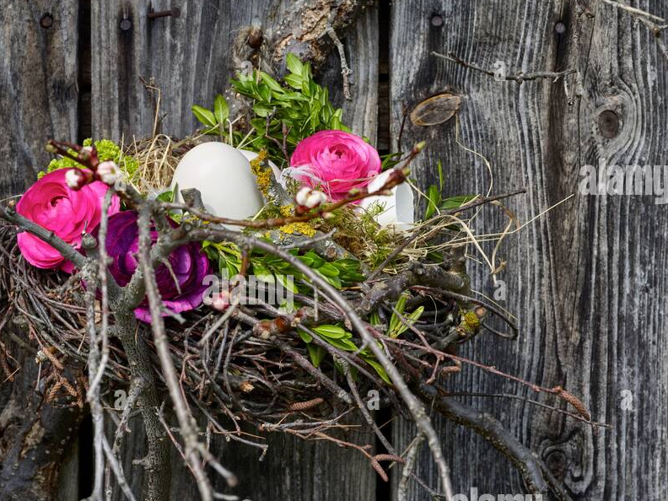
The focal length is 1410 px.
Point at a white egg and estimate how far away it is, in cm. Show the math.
Location: (219, 180)
Edges: (185, 154), (260, 209)
Size in the image = √((260 − 185)² + (209 − 154)²) = 93 px
True size ≈ 5.1 cm
Distance = focal length × true size ÷ size in the image = 1410 × 5.1 ÷ 93 = 77.3 cm
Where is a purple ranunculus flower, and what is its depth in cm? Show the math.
Location: (168, 272)
Edges: (108, 232), (203, 297)
Size in the image = √((203 − 108)² + (297 − 232)²) = 115 px
True size ≈ 6.1 cm
Distance = focal length × true size ÷ size in the image = 1410 × 6.1 ÷ 115 = 74.8 cm
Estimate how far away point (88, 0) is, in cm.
89.4
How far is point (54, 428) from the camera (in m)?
0.862
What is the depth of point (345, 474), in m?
0.897
